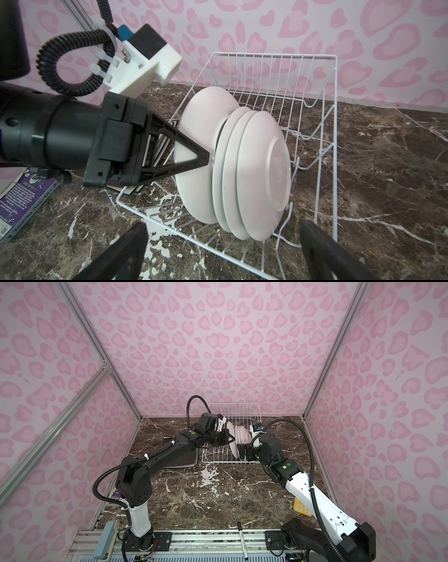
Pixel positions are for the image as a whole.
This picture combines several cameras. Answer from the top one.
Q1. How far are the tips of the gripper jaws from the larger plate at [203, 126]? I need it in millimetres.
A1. 131 millimetres

